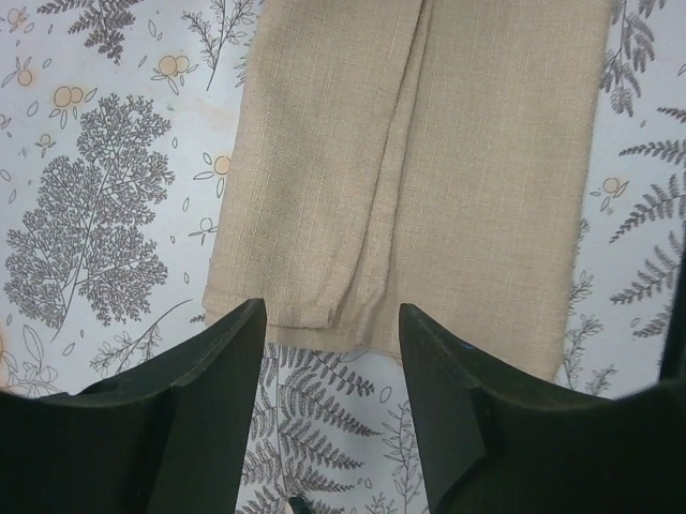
Find the distance between the spot at pixel [301, 167] and the camera. [centimeters] Digits only.
=> 20.2
What's the spatial distance between the spot at pixel [281, 341] and the spot at pixel [390, 134], in centimeters? Digits only.
=> 11.4
From the camera, how far is the spot at pixel [281, 341], in centimeters? Digits only.
=> 20.4
In this picture, how far from the camera is the spot at pixel [424, 455], in centimeters? Digits only.
=> 10.8
Camera-to-spot at pixel [390, 134] range, in centimeters? Digits only.
=> 20.4
What's the range from the camera to the spot at pixel [150, 333], in centimeters? Digits only.
=> 21.8
Tell me how far into the scene the spot at pixel [606, 466] sits, measured from the camera. [centimeters] Digits only.
=> 4.2
Let me check the distance from the spot at pixel [424, 455] to the spot at pixel [301, 167]. [centimeters] Digits only.
=> 13.9
